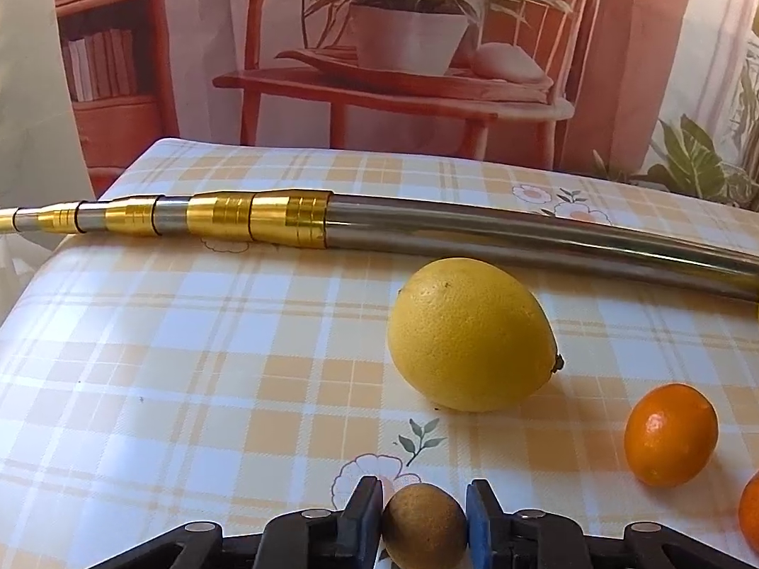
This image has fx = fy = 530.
[request] If the image were flipped only top to bottom, which side of the tangerine near column 672, row 427 would the round yellow-green fruit near column 471, row 341 be on, right or left?
[reply] left
[request] If objects in the photo were listed from top to bottom, which of the tangerine near column 672, row 427 or the round yellow-green fruit near column 471, row 341 would come later?
[reply] the tangerine
[request] After rotating the image 360 degrees, does the tangerine near column 672, row 427 appear to the left of the round yellow-green fruit near column 471, row 341?
[reply] no
[request] In OpenGL-style texture coordinates with v = 0 at the bottom of the image, which has the smaller v, the tangerine near column 672, row 427 or the round yellow-green fruit near column 471, row 341?
[reply] the tangerine
